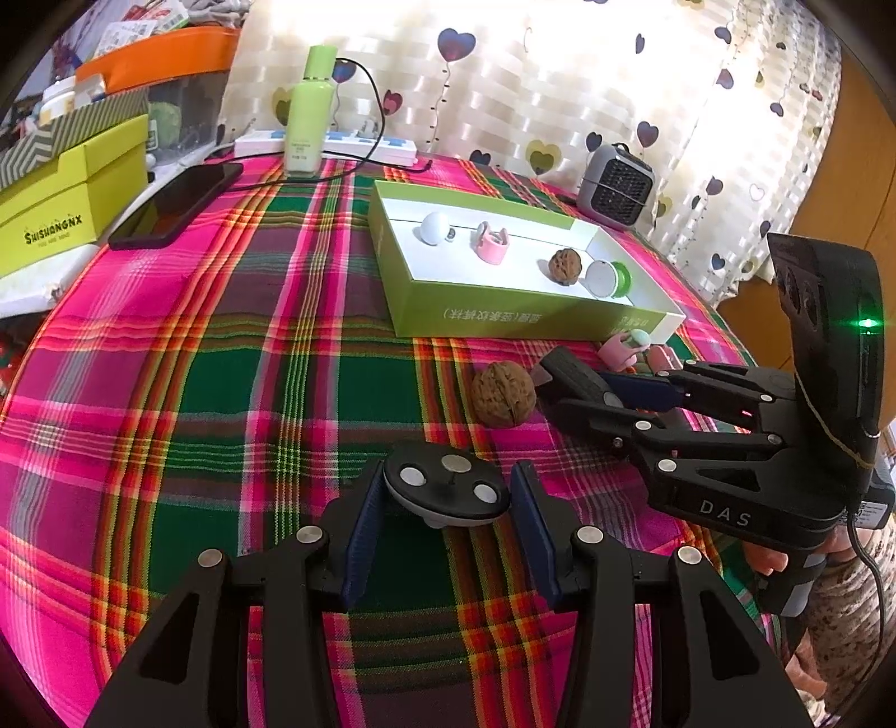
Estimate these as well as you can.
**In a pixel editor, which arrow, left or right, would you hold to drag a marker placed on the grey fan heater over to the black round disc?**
left

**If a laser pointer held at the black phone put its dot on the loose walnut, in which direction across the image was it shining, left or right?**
right

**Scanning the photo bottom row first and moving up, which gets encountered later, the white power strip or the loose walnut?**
the white power strip

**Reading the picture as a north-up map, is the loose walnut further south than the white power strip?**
yes

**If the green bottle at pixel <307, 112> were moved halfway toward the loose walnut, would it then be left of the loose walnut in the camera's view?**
yes

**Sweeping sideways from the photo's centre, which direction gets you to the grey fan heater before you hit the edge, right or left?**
right

